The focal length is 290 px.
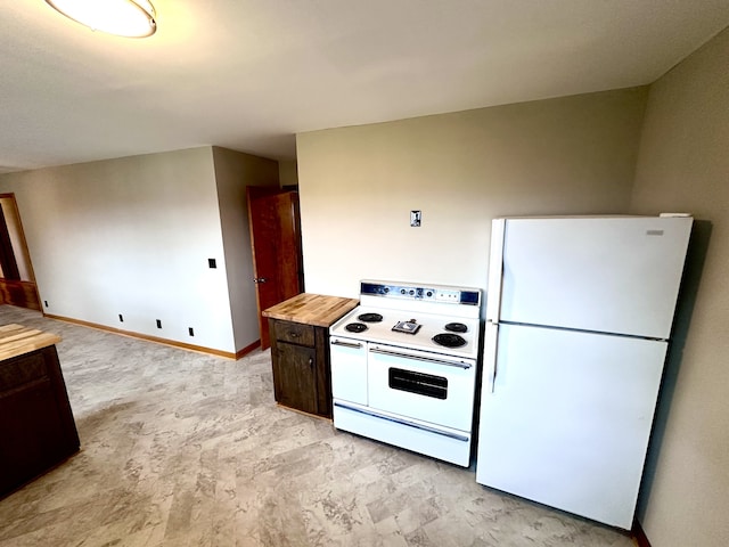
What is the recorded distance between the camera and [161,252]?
11.6ft

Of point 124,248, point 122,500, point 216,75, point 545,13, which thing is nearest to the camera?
point 545,13

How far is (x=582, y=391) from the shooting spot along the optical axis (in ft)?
4.75

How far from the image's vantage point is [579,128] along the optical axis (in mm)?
1891

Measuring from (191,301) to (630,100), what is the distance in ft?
14.3

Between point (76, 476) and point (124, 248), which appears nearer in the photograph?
point (76, 476)

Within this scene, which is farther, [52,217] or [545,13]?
[52,217]

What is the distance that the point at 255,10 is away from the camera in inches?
40.3

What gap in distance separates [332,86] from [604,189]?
188cm

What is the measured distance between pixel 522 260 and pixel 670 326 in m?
0.66

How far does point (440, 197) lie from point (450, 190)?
0.09 metres

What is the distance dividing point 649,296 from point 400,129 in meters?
1.91

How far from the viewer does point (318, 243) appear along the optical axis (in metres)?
2.80

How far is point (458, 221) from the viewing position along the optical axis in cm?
227

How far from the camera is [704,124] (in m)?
1.26

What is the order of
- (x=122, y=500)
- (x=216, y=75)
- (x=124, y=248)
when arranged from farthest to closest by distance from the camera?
(x=124, y=248), (x=122, y=500), (x=216, y=75)

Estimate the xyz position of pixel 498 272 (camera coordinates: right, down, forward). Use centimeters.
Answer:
(70, 0, 150)

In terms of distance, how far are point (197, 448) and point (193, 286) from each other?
1.92m

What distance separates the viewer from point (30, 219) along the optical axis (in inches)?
177

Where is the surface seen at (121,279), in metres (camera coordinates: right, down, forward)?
(-3.34, 0.09, 3.95)

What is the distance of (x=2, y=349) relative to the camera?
5.67 feet

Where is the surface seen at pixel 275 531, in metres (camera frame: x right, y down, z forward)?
(-0.49, 1.41, 1.57)

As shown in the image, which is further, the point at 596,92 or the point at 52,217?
the point at 52,217
